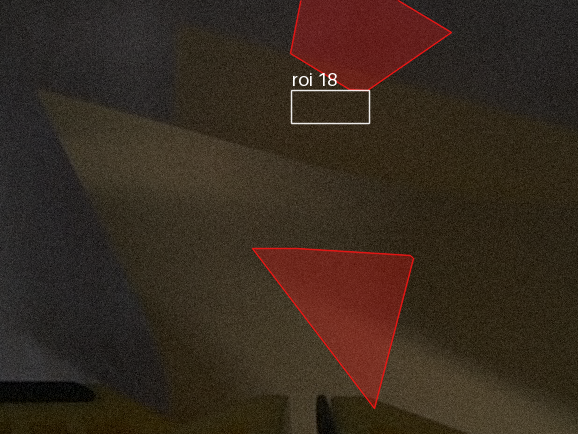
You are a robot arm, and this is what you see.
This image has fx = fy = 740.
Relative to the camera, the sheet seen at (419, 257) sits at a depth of 0.11 metres.
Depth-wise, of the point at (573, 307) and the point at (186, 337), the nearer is the point at (573, 307).
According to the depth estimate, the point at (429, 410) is 0.12 metres from the camera.
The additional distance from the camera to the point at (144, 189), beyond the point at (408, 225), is 0.05 metres.
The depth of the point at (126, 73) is 0.16 metres.
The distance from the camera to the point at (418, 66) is 0.11 metres.
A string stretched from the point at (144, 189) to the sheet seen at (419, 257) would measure 0.07 metres.
